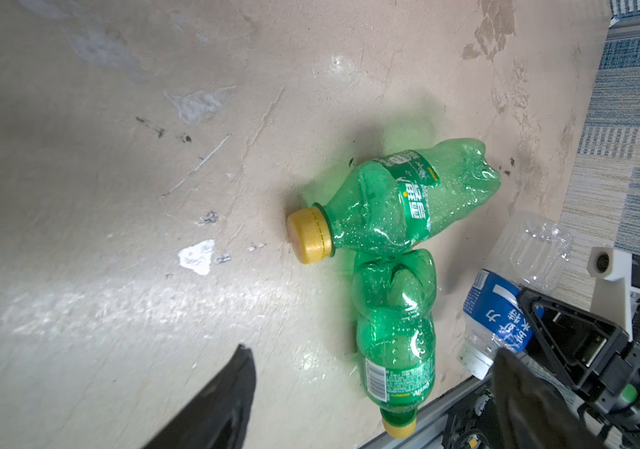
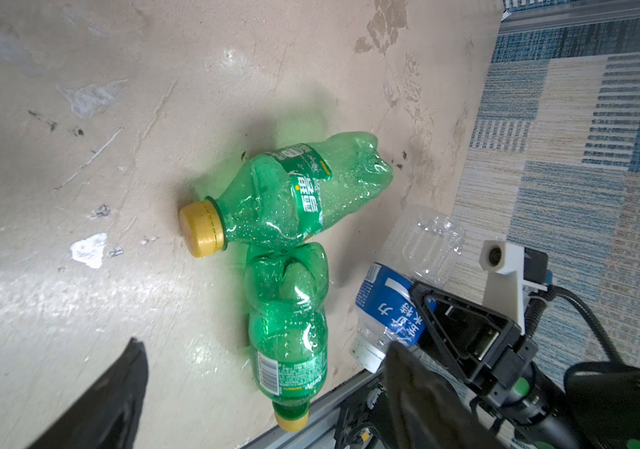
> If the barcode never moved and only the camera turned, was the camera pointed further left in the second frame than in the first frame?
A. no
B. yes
A
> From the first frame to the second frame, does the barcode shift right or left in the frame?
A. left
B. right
A
